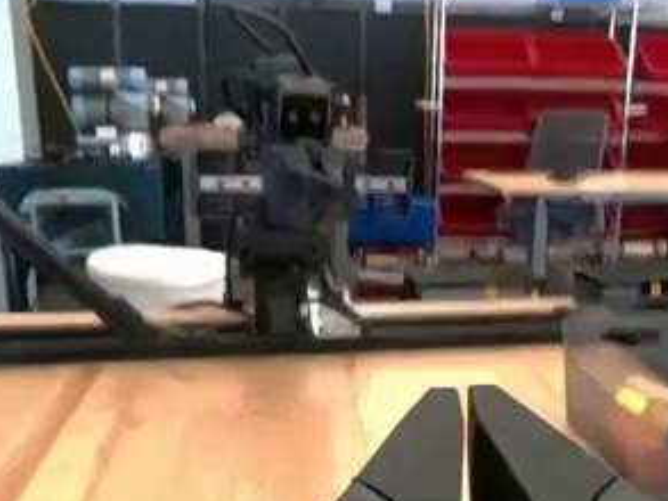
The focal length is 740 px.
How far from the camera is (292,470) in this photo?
52.3 cm

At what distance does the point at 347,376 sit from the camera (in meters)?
0.703

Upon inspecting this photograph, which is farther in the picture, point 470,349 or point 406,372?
point 470,349

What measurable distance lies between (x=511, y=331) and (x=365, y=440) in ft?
0.938

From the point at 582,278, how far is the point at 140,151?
177.4 cm

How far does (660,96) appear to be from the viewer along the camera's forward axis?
4273mm

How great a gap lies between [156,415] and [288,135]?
10.12 inches

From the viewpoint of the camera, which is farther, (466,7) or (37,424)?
(466,7)

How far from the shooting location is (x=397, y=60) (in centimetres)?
419.8

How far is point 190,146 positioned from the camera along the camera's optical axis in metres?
2.890

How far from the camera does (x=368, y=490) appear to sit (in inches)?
2.76

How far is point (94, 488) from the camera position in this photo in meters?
0.505

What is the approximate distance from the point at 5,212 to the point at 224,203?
228 mm

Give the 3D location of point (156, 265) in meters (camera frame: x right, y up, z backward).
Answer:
(-0.504, -0.045, -2.163)

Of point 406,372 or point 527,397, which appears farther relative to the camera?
point 406,372

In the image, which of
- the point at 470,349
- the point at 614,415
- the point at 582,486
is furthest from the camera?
the point at 470,349

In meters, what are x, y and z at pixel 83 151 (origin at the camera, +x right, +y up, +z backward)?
(-0.989, 0.390, -3.041)

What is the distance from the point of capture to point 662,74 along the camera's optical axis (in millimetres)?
4261

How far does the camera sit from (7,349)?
75.3 centimetres

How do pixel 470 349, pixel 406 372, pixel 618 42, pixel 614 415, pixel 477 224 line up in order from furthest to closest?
pixel 618 42 > pixel 477 224 > pixel 470 349 > pixel 406 372 > pixel 614 415

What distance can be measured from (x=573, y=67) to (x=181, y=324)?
3.891 meters

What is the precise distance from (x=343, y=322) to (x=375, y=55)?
360.4cm

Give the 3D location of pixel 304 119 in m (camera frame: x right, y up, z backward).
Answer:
(-0.023, 0.106, -0.611)
